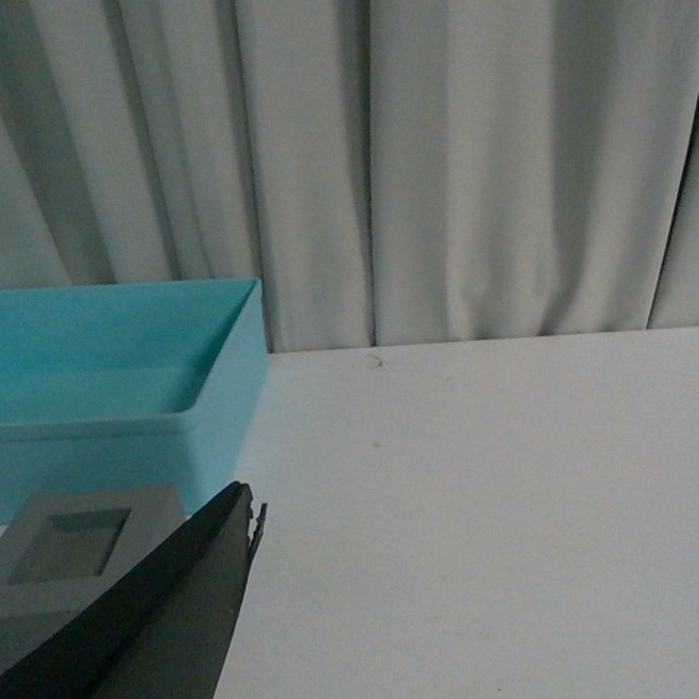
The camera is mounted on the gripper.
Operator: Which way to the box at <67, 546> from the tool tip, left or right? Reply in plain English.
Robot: left
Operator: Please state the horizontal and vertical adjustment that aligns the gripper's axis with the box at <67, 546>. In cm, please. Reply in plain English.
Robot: Move 22.1 cm left and 20.7 cm down.
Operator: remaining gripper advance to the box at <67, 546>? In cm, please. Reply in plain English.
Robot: 16.9 cm more.
